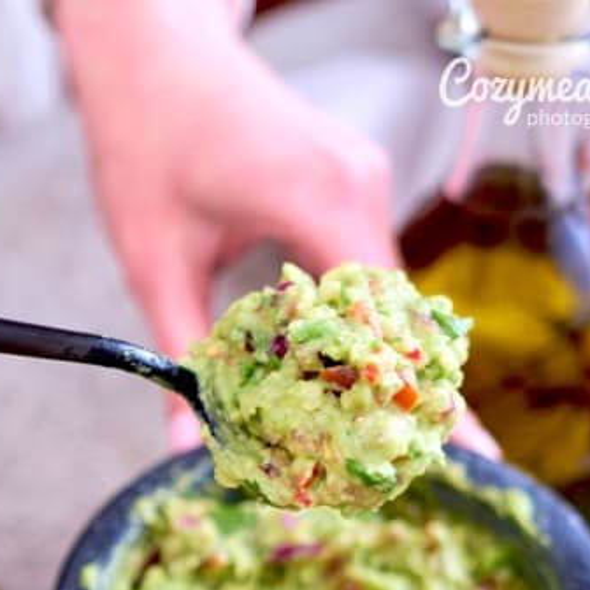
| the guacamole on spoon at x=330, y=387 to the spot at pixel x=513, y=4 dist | 5.5 inches |
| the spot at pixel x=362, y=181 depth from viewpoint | 21.1 inches |
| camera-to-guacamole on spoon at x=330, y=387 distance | 16.4 inches |
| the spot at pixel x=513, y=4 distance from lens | 19.7 inches |
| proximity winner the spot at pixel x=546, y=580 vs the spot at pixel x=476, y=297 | The spot at pixel x=546, y=580 |
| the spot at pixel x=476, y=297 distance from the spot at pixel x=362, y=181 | 2.1 inches |
